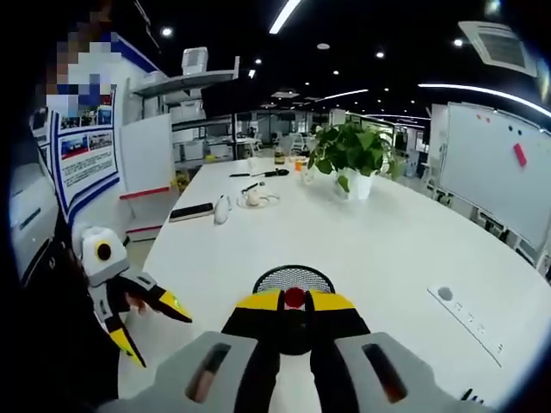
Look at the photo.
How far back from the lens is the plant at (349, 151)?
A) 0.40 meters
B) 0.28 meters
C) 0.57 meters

C

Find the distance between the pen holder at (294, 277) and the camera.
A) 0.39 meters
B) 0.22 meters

B

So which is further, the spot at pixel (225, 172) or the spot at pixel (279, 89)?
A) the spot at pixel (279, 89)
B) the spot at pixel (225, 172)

A

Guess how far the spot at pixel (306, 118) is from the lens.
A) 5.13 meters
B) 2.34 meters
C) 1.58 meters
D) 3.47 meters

A

